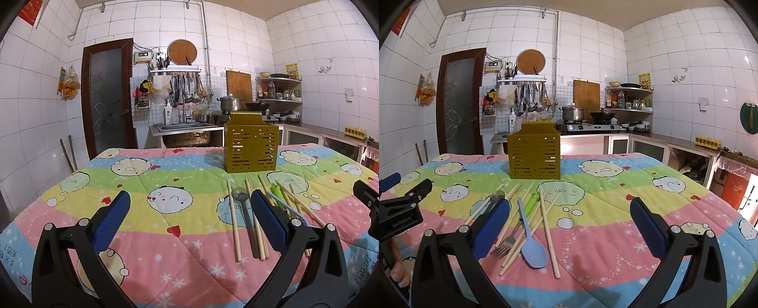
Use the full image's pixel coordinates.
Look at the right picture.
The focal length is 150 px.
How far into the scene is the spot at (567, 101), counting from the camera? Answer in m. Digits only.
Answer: 1.84
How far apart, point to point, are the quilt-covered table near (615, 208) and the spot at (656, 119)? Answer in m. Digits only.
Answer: 2.05
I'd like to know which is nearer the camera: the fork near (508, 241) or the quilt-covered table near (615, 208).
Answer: fork
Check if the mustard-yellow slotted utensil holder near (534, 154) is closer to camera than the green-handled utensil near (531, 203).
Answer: no
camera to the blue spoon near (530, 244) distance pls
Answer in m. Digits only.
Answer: 0.18
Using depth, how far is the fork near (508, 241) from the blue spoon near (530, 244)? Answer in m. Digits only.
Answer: 0.04
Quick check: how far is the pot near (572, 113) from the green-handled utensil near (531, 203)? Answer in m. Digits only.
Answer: 1.35
